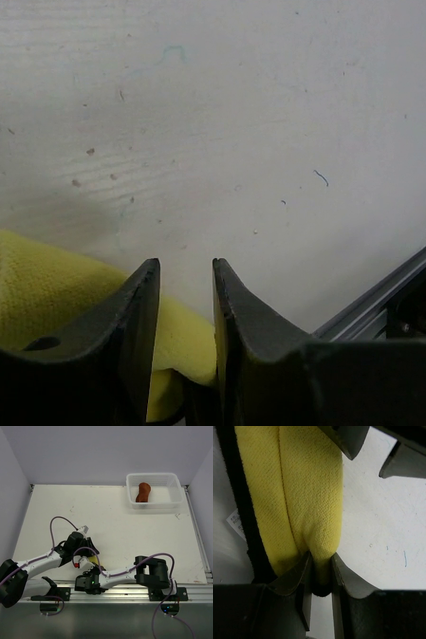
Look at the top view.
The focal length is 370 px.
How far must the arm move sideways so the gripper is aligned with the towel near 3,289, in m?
left: 0.048 m
